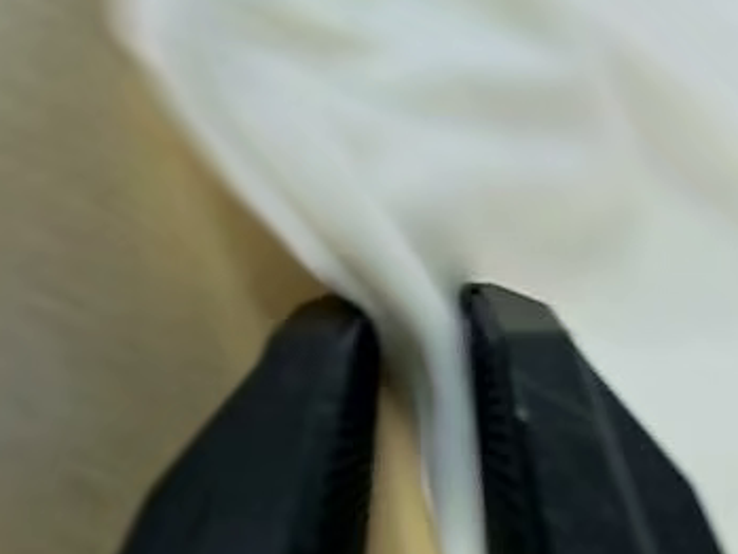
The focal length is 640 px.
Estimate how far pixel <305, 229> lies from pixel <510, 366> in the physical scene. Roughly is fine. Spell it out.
Three centimetres.
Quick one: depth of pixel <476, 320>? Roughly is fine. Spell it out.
Eight centimetres.
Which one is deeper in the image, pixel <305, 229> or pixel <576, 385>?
Pixel <305, 229>.
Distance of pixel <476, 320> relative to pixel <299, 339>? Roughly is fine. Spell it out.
Two centimetres.
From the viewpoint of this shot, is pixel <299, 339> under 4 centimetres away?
No.
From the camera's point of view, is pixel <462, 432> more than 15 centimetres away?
No.
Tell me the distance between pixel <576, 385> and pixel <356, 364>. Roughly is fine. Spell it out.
Two centimetres.
